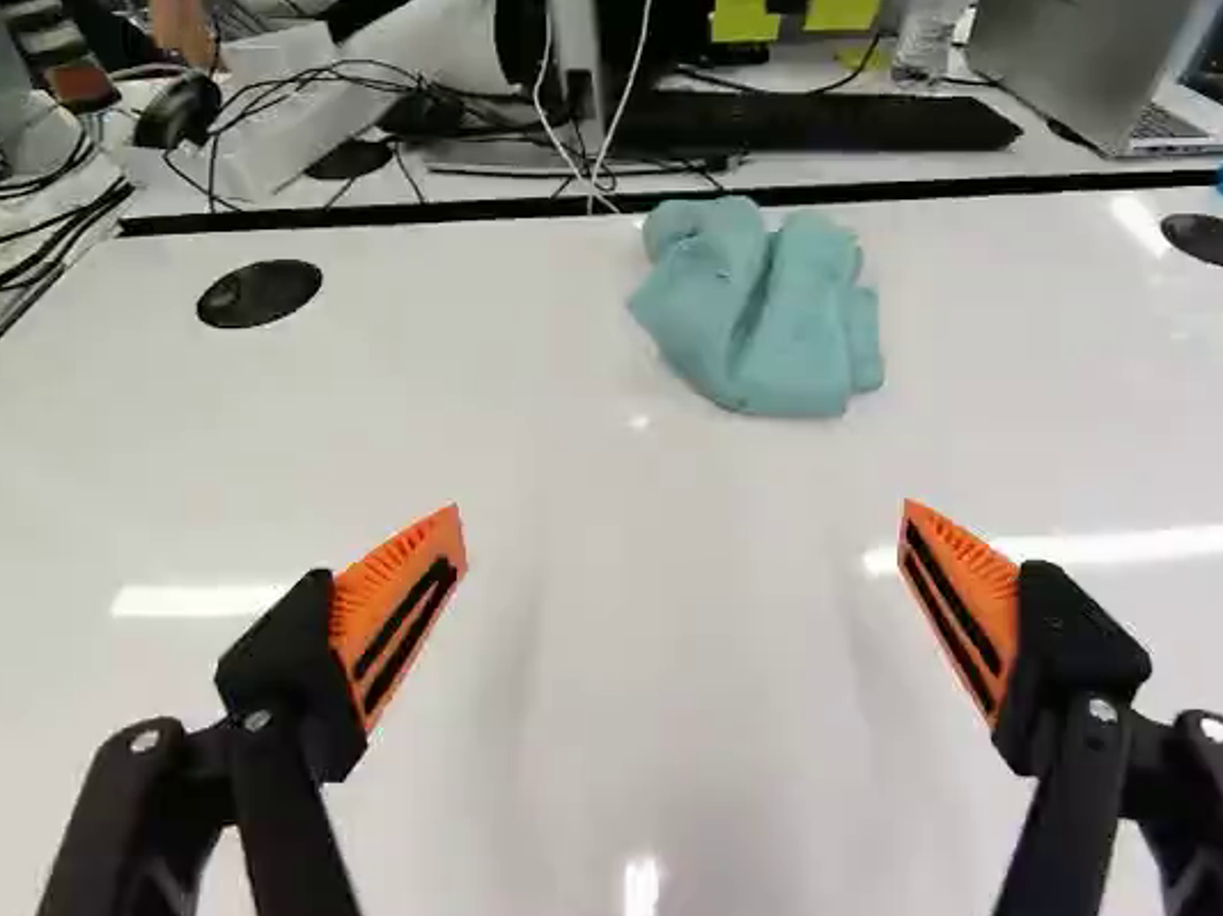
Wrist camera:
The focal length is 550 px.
What's the blue-green towel at (758, 315)'s width (centimeters)?
18.8 cm wide.
Which one is deeper in the image, the black keyboard at (687, 125) or the blue-green towel at (758, 315)?
It's the black keyboard.
